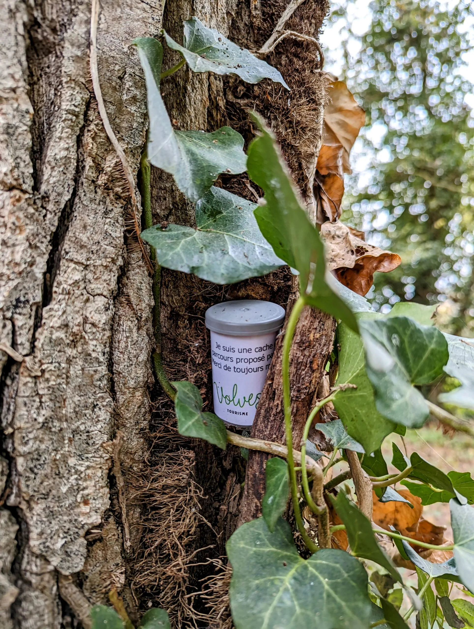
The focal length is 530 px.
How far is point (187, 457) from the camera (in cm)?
24.7
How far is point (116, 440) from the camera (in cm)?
22.7
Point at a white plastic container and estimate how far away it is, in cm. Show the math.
Position in the image: (241, 355)
Opposite edges: (232, 424), (248, 299)
Span in the image = √((248 − 232)² + (424 − 299)²) = 126 px
Actual span ≈ 5.3 cm
Distance = focal length × actual span ÷ span in the image = 530 × 5.3 ÷ 126 = 22.3 cm
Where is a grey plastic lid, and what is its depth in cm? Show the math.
Position in the image: (245, 318)
Opposite edges: (206, 319), (284, 316)
Span in the image = √((284 − 206)² + (319 − 316)²) = 78 px
Actual span ≈ 3.3 cm
Distance = focal length × actual span ÷ span in the image = 530 × 3.3 ÷ 78 = 22.4 cm
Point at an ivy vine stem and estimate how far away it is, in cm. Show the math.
Position in the image: (287, 415)
Opposite edges: (296, 300), (311, 551)
Span in the image = √((311 − 296)² + (551 − 300)²) = 251 px
Actual span ≈ 8.6 cm
Distance = focal length × actual span ÷ span in the image = 530 × 8.6 ÷ 251 = 18.2 cm
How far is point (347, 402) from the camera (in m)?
0.200
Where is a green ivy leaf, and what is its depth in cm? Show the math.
Position in the image: (290, 226)
Opposite edges: (250, 115), (354, 330)
Span in the image = √((354 − 250)² + (330 − 115)²) = 239 px
Actual span ≈ 6.9 cm
Distance = focal length × actual span ÷ span in the image = 530 × 6.9 ÷ 239 = 15.3 cm
